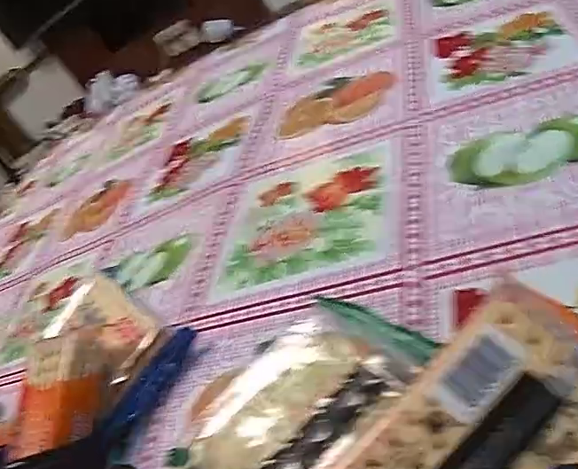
(1) Which one is farther, camera-wise: pixel (87, 44) or pixel (451, 56)? Answer in a sentence.
Solution: I'd go with pixel (87, 44).
(2) Where along the depth axis is pixel (249, 13), counting from the camera? Tell me briefly.
Solution: Looks like 230.6 cm.
(3) At what distance from the camera does pixel (247, 238) appear? Tell me briefly.
Solution: Looks like 29.6 cm.
(4) What's the depth of pixel (380, 219) in this frame? Tell me briefly.
Solution: Maybe 25.1 cm.
(5) How far does the camera sit from pixel (106, 293)? Answer in a sentence.
Solution: That's 29.8 cm.
(6) Can you tell how far pixel (72, 246) is from the camera? Tell me briefly.
Solution: Approximately 44.2 cm.
(7) distance pixel (380, 219) and pixel (451, 56)
Tell me briefly.
Solution: approx 15.4 cm
